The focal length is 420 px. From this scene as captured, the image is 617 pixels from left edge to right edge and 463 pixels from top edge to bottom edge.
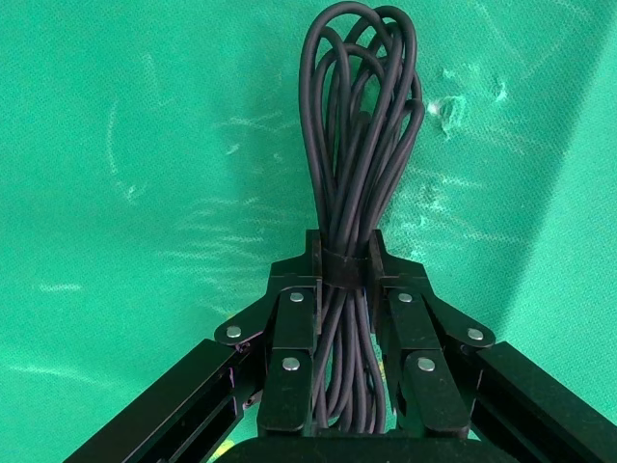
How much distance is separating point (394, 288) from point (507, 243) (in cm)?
7.5

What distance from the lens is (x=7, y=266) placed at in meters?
0.19

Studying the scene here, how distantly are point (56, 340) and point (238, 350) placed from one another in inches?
5.49

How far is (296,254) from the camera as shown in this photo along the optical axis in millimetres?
182

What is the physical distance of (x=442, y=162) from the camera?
0.17 metres

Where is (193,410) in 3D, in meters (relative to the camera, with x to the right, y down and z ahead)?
(-0.024, 0.038, 0.089)

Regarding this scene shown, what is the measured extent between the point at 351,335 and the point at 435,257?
52 mm

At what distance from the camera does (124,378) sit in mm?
199

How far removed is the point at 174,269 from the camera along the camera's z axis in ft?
0.61

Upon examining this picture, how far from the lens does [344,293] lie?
0.15m

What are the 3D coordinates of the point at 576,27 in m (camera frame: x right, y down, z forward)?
(0.100, -0.076, 0.154)

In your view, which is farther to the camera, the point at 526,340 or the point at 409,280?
the point at 526,340

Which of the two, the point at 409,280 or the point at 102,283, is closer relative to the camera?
the point at 409,280

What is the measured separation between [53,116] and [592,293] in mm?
239

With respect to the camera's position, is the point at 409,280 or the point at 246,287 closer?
the point at 409,280

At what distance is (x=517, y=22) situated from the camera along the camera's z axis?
0.15 metres

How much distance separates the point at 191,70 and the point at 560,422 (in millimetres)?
167

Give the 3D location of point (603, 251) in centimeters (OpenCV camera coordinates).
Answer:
(12.3, 0.8, 17.0)

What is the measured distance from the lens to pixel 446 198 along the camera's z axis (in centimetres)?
17.0

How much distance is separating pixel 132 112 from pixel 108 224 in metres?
0.05

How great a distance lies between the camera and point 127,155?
17.9cm
